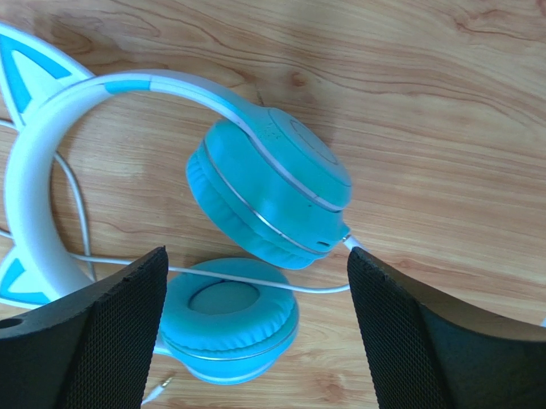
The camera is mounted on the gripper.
How far is point (66, 335) from me, looking through this camera?
(1) 2 cm
(2) 4 cm
(3) 7 cm
(4) 12 cm
Answer: 3
Report the depth value at the pale headband near (38, 161).
(1) 21 cm
(2) 10 cm
Answer: 1
What distance separates the pale headband near (38, 161) from point (491, 211)?
(1) 15 cm
(2) 21 cm
(3) 30 cm
(4) 44 cm
Answer: 3
I need the actual distance from point (13, 236) to point (125, 374), not the on-screen one.
(1) 11 cm
(2) 20 cm
(3) 36 cm
Answer: 2
